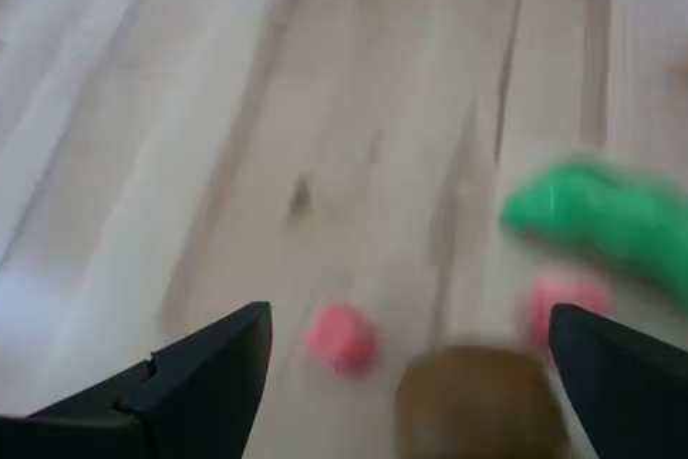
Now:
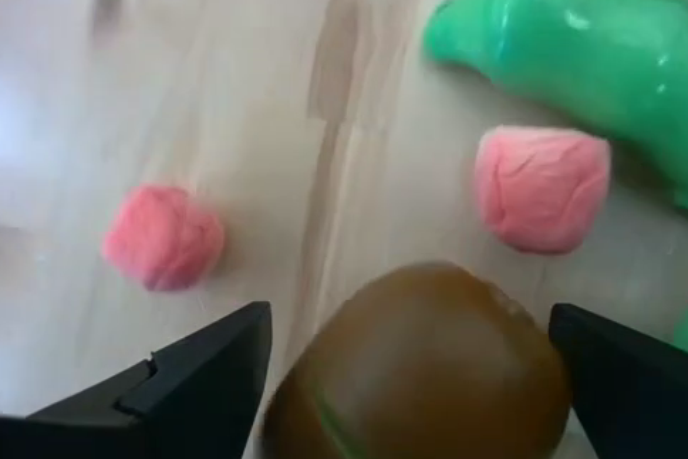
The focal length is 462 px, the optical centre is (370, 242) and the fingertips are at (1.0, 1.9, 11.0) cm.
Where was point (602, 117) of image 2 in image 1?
[621, 256]
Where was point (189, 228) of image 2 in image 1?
[362, 330]
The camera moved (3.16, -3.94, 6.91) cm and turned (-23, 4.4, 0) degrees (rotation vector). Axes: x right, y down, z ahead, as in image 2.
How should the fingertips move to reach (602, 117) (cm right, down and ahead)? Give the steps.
Same point in image 1: (621, 256)
Lens distortion: small
Without the rotation = (621, 256) rotated by (23, -4.4, 0) degrees = (592, 65)
Disparity in y = 65 - 117 = -52 px
Pixels from centre = 65 - 242 = -177 px
Depth = (focal length * move down - pixels from centre * move ahead) / disparity = (462 * (-3.94) - (-177) * 6.91) / (-52) = (-1820.28 - (-1223.07)) / (-52) = -597.21 / (-52) = 11.5 cm
Right of the camera = (x - centre x) * depth / focal length = (602 - 370) * 11.5 / 462 = 5.8 cm
Down from the camera = (y - centre y) * depth / focal length = (117 - 242) * 11.5 / 462 = -3.1 cm
Offset = (right, down, depth) - fingertips = (5.8, -3.1, 11.5) - (1.0, 1.9, 11.0) = (4.8, -5.0, 0.5) cm
If I closed now, would that point be between the fingertips? no
